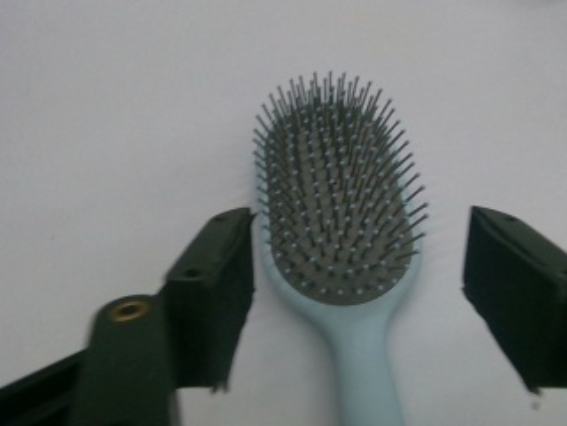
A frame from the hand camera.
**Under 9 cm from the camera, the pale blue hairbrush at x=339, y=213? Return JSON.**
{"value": false}

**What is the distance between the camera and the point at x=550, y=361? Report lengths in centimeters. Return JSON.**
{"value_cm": 6.6}

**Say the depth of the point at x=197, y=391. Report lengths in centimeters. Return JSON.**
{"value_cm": 15.8}

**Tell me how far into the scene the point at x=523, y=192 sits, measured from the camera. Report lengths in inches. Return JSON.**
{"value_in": 7.2}

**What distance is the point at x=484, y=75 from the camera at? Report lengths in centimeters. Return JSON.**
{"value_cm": 22.1}

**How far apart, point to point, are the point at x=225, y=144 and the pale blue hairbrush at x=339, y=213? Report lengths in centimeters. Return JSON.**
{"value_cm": 8.1}

